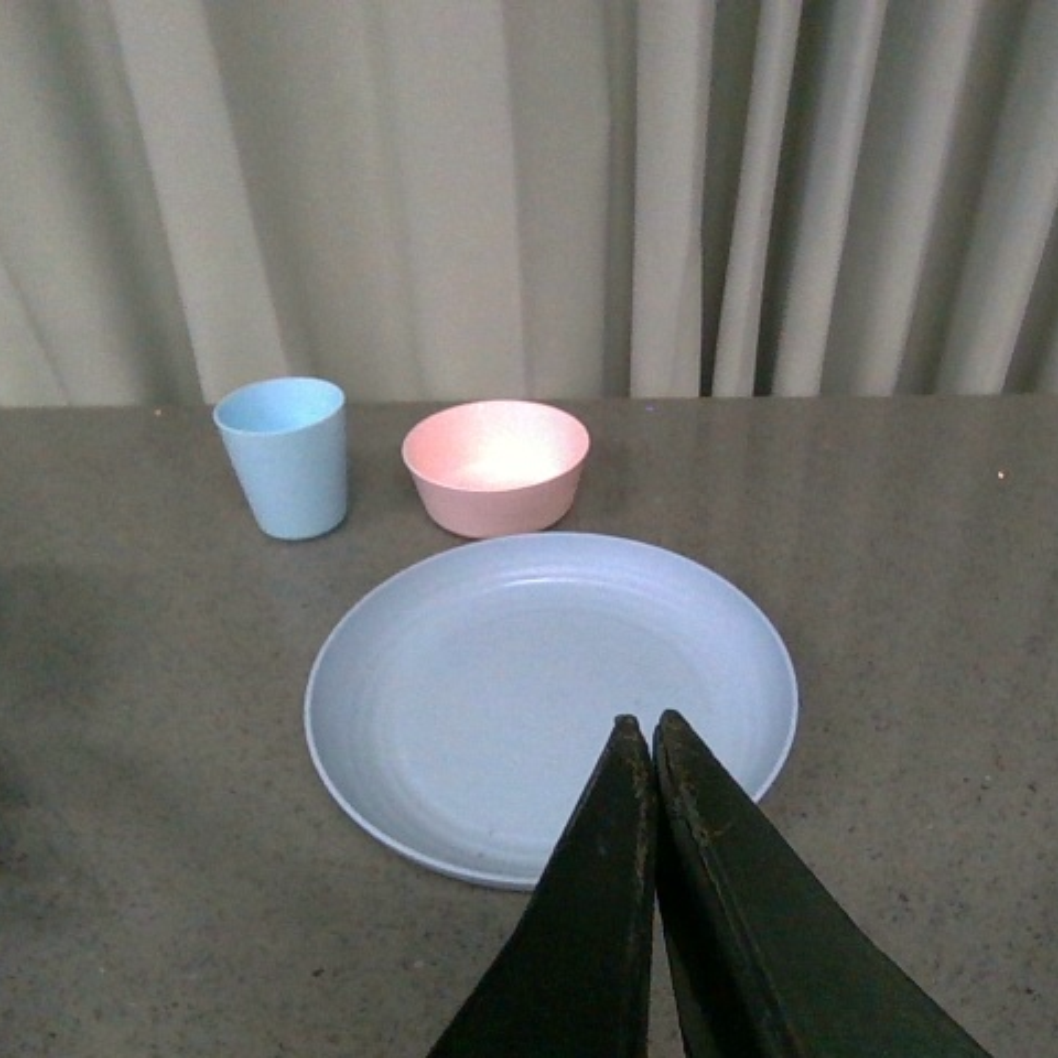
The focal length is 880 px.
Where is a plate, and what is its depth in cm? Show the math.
Position in the image: (470, 688)
Edges: (324, 783), (761, 611)
Size in the image = √((761 - 324)² + (783 - 611)²) = 470 px
Physical size ≈ 22.0 cm
Distance from the camera = focal length · physical size / size in the image = 880 · 22.0 / 470 = 41.2 cm
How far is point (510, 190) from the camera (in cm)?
61.6
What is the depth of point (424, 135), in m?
0.60
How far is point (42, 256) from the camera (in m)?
0.65
